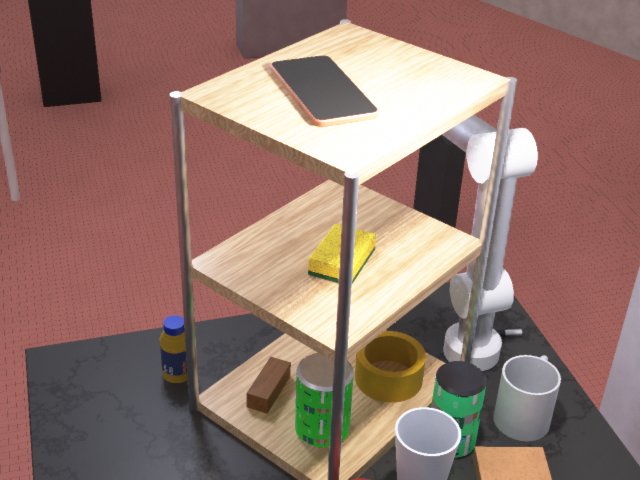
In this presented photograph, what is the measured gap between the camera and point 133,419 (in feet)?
4.32

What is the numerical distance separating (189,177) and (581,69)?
5.969ft

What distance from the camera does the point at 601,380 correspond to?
7.991ft

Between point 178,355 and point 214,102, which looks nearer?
point 214,102

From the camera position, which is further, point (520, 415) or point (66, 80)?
point (66, 80)

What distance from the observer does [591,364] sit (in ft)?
8.15

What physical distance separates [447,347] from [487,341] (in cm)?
6.0

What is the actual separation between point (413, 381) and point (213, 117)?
0.51 m

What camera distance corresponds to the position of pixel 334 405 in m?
1.10

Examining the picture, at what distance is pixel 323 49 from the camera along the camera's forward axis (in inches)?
46.35

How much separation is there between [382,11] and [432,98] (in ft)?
11.55

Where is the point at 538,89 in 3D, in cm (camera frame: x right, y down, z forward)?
(88.1, -60.7, 383.5)

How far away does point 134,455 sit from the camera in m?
1.26

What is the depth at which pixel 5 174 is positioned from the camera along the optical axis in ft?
10.37

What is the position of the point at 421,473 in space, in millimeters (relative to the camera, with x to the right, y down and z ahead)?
(123, 284, 1156)

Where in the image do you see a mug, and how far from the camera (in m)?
(524, 407), 1.275 m

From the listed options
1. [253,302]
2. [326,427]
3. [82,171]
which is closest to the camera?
[253,302]

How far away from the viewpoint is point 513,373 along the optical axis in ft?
4.38
